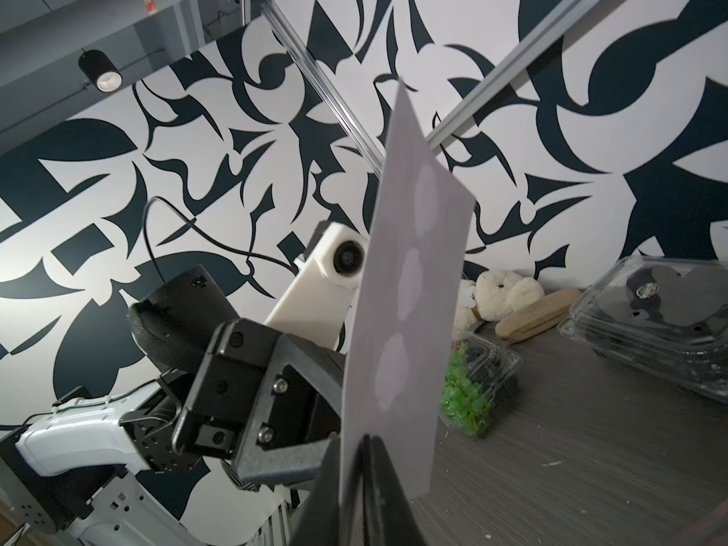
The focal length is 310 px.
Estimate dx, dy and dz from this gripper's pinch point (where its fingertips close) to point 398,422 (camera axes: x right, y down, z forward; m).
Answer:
(0.012, -0.005, 0.007)

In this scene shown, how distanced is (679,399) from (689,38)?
37.8 cm

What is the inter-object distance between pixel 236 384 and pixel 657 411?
18.29 inches

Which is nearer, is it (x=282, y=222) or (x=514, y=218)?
(x=514, y=218)

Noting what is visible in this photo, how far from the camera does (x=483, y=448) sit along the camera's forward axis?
0.472 metres

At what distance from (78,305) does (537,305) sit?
0.926 meters

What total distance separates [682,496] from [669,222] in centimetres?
35.7

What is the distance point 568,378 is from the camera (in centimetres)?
46.7

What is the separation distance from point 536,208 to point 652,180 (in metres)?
0.184

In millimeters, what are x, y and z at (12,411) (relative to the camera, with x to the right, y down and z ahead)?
(-677, 249, 575)

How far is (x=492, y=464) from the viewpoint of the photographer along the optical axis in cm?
44.0

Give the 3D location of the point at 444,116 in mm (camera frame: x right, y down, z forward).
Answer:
(166, -301, 632)

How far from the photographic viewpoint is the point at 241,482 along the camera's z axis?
13.7cm

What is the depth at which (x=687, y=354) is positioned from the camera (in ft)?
0.998

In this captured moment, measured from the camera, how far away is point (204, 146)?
725 mm

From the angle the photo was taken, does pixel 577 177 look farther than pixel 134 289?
No

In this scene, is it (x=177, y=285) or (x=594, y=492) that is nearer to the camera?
(x=177, y=285)

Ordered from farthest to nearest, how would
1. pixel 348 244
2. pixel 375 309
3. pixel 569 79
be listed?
pixel 569 79, pixel 348 244, pixel 375 309

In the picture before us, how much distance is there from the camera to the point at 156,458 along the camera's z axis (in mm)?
251

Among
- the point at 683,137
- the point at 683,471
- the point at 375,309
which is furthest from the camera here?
the point at 683,137

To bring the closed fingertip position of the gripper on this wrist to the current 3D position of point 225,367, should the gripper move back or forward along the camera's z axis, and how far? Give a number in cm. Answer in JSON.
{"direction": "forward", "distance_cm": 5.6}

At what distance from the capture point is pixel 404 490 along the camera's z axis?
10.8 centimetres

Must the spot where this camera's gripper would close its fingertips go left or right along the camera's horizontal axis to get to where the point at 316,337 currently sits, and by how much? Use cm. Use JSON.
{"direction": "left", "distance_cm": 2.9}

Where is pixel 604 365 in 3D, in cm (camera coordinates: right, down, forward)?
(34.9, 12.5, 44.4)

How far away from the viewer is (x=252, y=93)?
30.48 inches

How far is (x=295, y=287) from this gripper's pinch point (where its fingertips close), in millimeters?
101

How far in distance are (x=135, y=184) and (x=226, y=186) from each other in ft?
0.607
